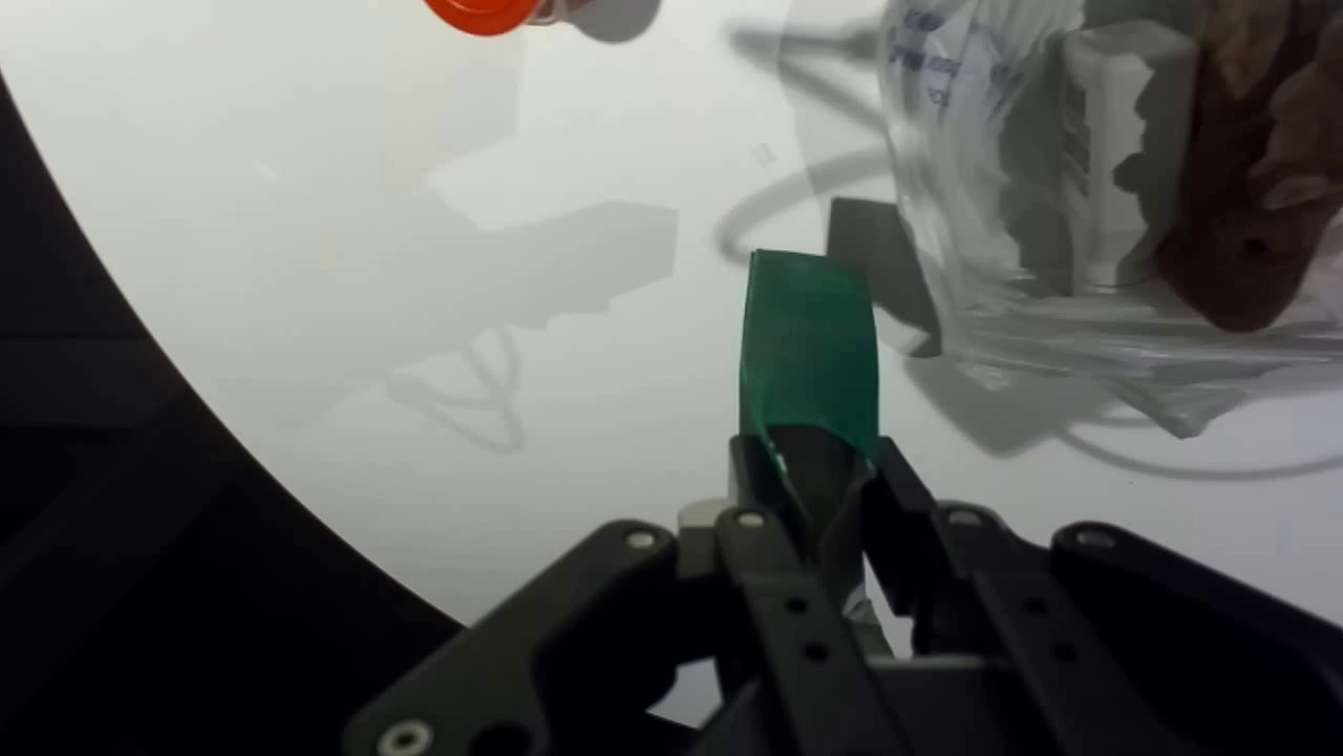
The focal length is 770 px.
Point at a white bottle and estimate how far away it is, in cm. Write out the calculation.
Location: (1130, 61)
Opposite edges: (1064, 156), (1184, 158)
Apparent size = √((1184 - 1064)² + (158 - 156)²) = 120 px
Real size ≈ 4.4 cm
Distance from the camera = focal length × real size / apparent size = 770 × 4.4 / 120 = 28.2 cm
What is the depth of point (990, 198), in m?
0.345
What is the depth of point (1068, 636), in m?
0.092
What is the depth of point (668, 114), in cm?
35.9
